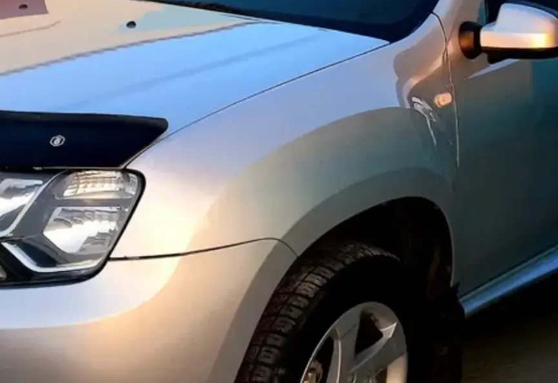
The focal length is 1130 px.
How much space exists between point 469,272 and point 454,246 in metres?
0.18

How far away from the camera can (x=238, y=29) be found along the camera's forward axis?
9.85 ft

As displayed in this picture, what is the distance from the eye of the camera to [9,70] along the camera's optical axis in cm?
264

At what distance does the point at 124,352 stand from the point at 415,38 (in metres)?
1.24

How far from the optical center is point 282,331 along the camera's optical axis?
2498 mm

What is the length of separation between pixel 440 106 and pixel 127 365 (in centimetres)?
119

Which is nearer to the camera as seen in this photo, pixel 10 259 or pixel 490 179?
pixel 10 259

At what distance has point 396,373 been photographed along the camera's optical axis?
9.74 ft

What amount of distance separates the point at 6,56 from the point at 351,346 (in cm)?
110

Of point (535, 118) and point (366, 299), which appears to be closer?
point (366, 299)

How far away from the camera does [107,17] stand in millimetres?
3209

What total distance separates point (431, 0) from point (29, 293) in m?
1.47

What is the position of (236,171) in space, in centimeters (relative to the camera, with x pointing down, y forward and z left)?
(-4, 239, 9)

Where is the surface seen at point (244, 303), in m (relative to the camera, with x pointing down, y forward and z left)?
(0.24, 2.39, 0.07)

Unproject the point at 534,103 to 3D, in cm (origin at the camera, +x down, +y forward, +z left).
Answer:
(-26, 337, -75)

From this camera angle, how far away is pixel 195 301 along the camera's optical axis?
2.31 metres

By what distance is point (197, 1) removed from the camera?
11.1 feet

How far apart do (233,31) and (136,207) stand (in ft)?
2.81

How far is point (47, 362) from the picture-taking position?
2.23 m

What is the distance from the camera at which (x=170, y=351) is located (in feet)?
7.53

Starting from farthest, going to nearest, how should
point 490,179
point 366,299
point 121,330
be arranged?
point 490,179
point 366,299
point 121,330

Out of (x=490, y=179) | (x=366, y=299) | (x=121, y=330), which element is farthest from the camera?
(x=490, y=179)

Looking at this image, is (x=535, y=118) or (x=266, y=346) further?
(x=535, y=118)
